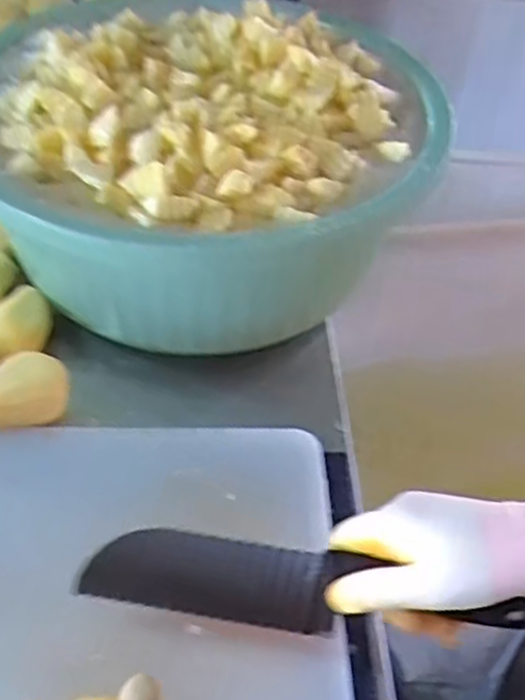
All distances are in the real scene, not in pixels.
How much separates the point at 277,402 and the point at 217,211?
17.4 cm

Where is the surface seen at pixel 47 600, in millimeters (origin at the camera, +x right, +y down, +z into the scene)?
(-134, 156, 446)

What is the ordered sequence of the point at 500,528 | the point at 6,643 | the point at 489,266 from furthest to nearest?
1. the point at 489,266
2. the point at 6,643
3. the point at 500,528

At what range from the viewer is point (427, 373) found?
109.9cm

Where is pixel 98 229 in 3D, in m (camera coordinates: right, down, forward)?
(-0.107, -0.078, 0.490)

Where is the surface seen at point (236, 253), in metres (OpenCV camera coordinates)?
(-0.017, -0.063, 0.500)

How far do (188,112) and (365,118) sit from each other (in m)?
0.142

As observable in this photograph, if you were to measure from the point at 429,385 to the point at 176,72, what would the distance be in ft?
2.074

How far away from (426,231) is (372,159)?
44.2cm

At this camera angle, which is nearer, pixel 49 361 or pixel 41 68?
pixel 49 361

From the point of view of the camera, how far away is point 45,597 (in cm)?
44.7

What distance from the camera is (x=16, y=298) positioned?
1.953 feet

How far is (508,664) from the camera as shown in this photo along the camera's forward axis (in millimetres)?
447

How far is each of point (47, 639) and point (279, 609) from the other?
145 mm

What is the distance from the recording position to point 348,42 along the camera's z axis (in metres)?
0.690

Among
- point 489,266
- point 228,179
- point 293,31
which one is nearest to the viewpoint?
point 228,179

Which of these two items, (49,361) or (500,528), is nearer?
(500,528)

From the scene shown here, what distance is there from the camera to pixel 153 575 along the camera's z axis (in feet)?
1.370

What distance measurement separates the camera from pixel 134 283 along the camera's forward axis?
1.703 ft

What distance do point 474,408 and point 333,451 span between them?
23.76 inches

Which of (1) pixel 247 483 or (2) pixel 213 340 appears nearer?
(1) pixel 247 483

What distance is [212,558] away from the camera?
0.413m

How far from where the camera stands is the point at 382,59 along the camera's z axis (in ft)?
2.268
